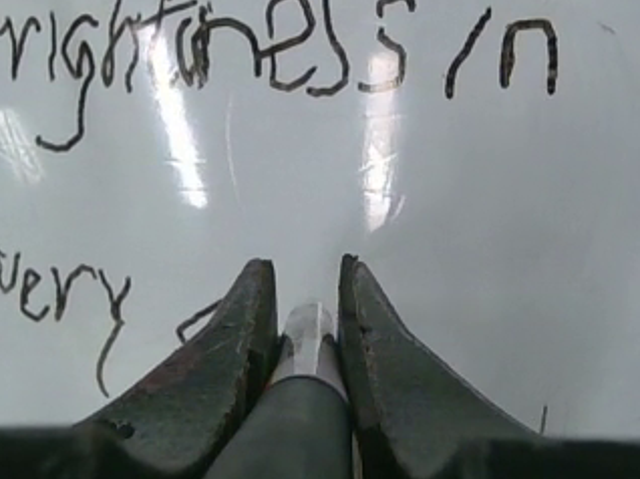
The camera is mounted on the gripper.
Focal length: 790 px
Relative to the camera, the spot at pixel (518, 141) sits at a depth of 20.3 cm.
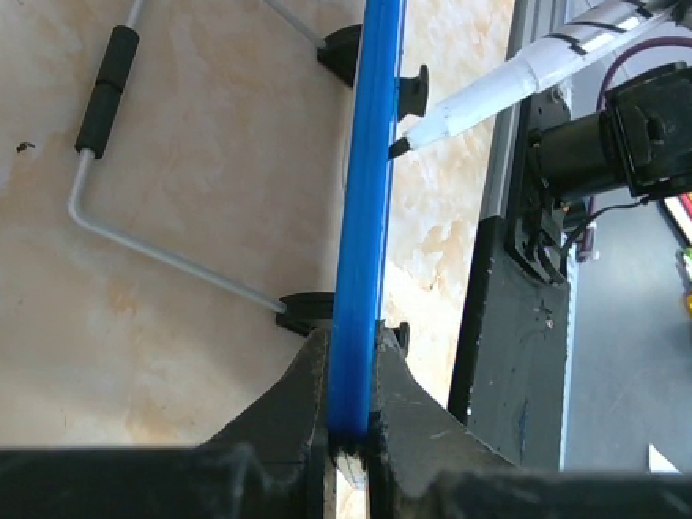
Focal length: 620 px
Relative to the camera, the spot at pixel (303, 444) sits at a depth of 8.3 cm.
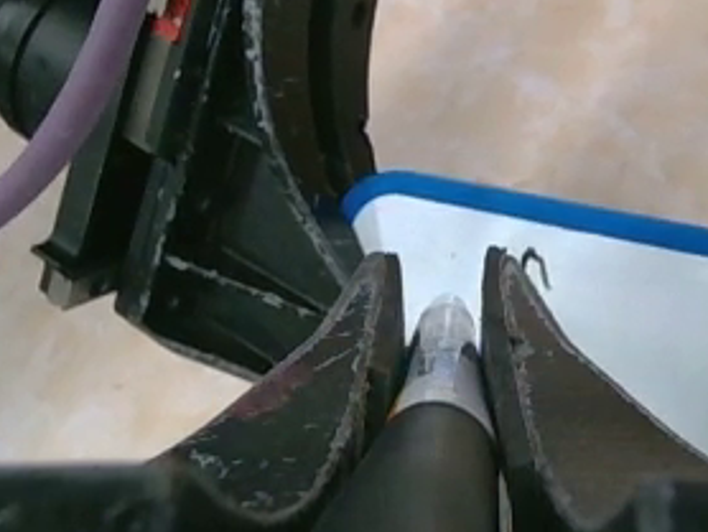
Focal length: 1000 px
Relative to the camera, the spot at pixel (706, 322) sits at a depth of 21.4 cm.
